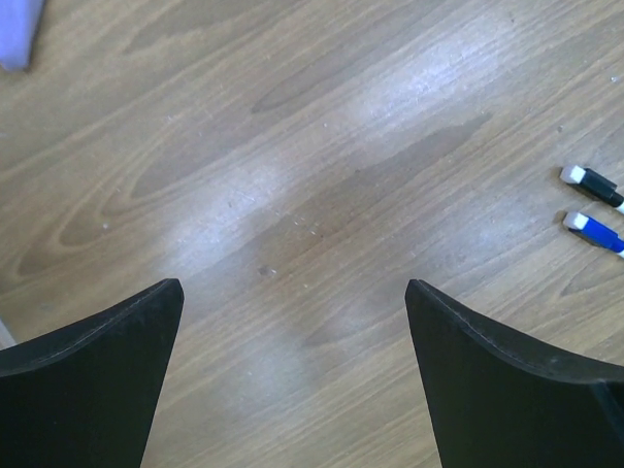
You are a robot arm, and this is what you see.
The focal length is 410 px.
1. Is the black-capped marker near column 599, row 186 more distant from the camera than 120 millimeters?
Yes.
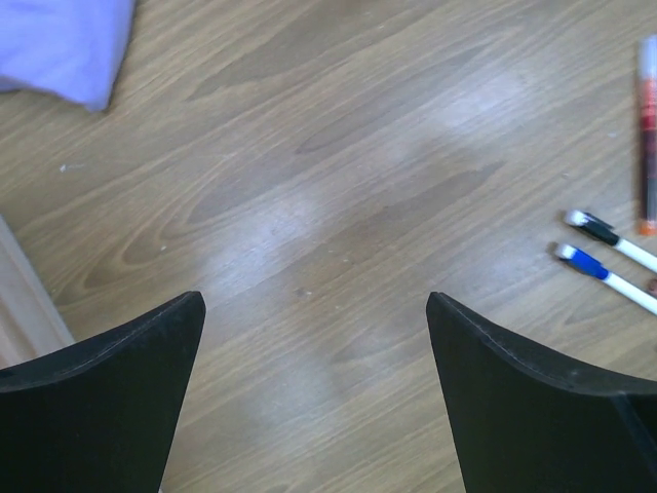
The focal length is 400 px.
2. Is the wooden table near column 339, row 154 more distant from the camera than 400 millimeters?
No.
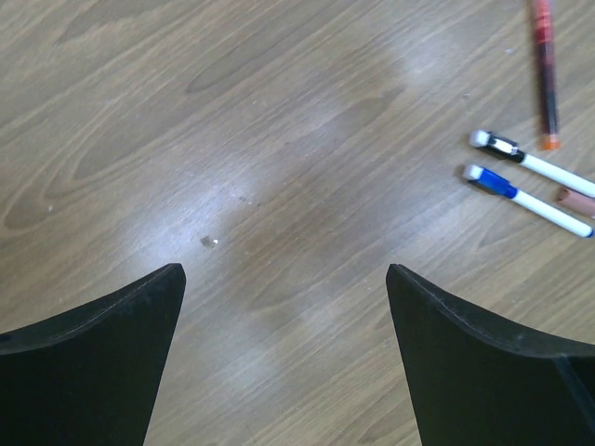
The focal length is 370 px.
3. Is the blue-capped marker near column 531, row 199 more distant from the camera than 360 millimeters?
No.
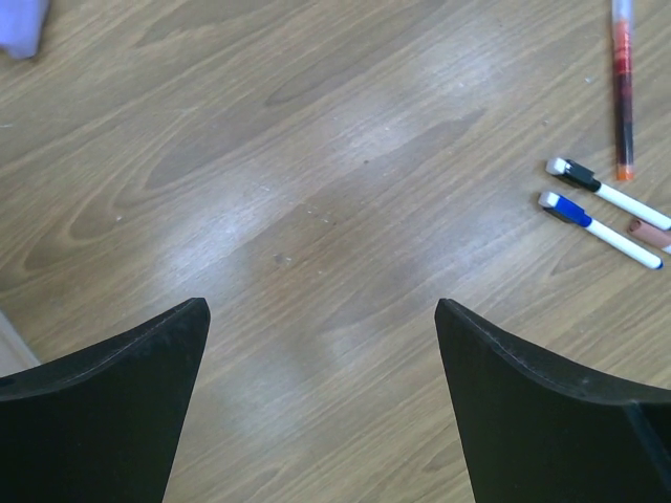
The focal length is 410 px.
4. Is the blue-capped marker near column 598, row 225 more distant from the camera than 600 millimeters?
No.
